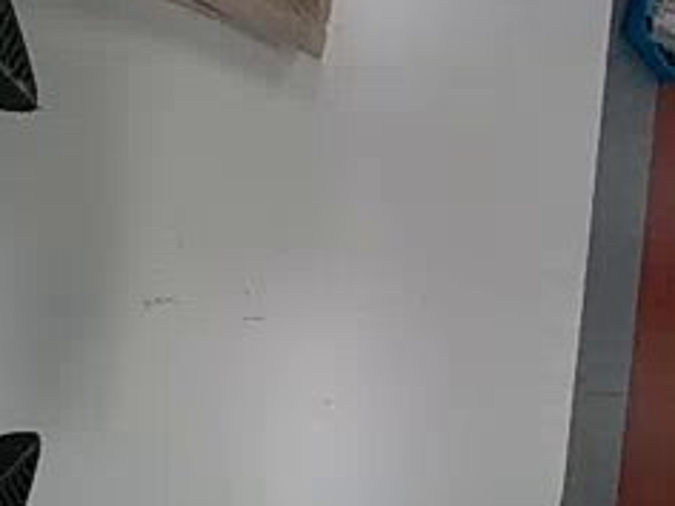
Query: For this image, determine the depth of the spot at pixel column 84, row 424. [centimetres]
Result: 25.7 cm.
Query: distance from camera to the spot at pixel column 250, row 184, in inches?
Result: It's about 12.0 in away.
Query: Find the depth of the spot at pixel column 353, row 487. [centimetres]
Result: About 34.6 cm.
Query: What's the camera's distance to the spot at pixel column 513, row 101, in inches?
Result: Roughly 16.6 in.
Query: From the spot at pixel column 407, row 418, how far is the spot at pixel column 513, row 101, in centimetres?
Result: Straight line: 21.8 cm.
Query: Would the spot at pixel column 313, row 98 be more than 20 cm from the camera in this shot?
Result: yes
